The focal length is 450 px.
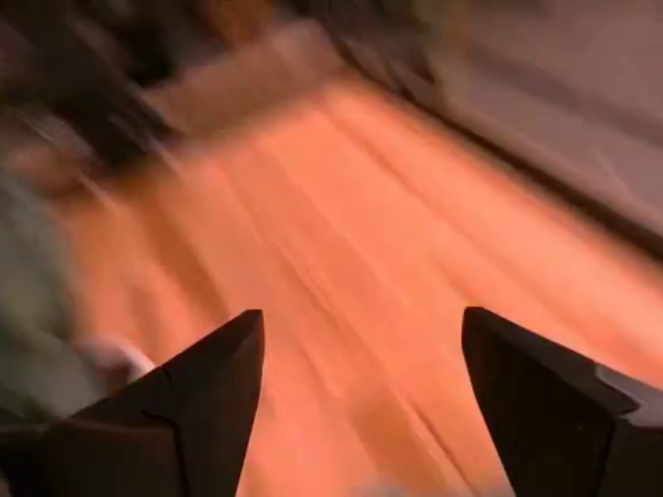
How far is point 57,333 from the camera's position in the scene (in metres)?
0.222

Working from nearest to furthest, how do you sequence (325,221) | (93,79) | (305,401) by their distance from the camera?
(305,401), (325,221), (93,79)

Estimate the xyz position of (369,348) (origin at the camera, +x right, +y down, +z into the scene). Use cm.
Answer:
(3.1, 8.1, 36.3)

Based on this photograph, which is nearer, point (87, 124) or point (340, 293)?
point (340, 293)

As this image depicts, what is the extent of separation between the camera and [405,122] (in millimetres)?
579

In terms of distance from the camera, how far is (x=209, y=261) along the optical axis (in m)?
0.473

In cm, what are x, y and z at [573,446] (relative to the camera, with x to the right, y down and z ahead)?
(3.6, 3.0, 6.7)

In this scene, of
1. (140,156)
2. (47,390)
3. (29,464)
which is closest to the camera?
(29,464)

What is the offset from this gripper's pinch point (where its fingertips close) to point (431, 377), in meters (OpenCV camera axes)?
(0.065, 0.078, 0.226)

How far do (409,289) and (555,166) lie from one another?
0.216 m

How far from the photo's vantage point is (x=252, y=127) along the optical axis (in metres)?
0.652

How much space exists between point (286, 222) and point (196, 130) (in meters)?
0.270

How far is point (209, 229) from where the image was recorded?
50.9cm

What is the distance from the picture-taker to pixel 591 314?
34.5 cm

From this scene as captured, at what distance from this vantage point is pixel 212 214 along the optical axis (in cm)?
52.7

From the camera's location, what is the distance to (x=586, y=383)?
6.8 centimetres

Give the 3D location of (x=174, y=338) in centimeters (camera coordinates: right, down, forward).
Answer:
(-14.4, 8.3, 41.1)

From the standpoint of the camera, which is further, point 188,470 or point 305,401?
point 305,401

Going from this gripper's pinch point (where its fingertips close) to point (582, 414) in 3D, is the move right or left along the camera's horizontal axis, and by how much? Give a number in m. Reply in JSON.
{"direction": "right", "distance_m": 0.027}

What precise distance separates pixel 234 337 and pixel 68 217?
0.605 m

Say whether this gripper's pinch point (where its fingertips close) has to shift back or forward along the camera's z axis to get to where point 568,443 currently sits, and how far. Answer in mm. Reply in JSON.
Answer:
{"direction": "back", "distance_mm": 42}

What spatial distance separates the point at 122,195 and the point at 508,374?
61.2 cm

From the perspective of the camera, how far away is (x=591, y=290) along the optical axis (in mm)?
359

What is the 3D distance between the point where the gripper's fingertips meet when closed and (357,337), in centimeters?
27.0

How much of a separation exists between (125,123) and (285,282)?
355mm

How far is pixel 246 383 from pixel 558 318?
0.325 m
